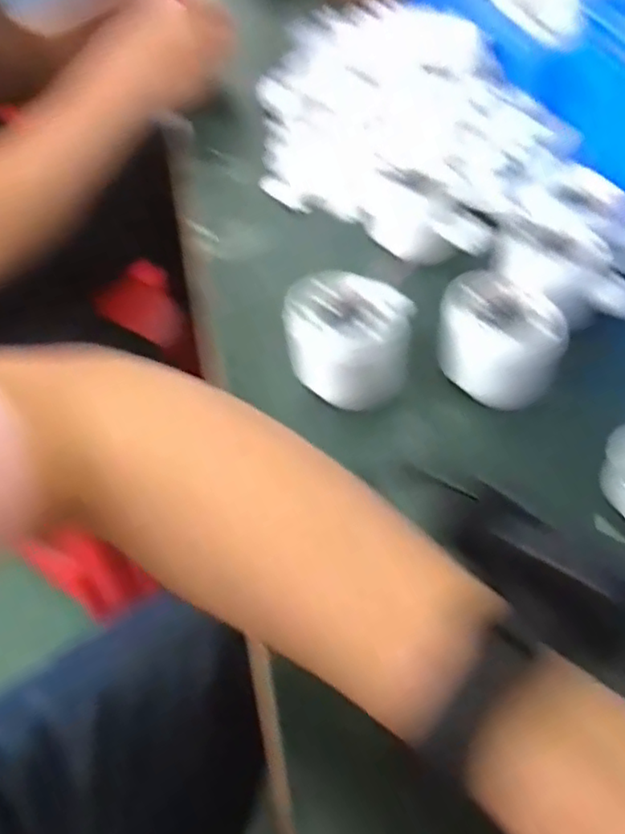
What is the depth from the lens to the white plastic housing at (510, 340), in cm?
38.2
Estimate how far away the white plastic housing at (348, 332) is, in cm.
36.7
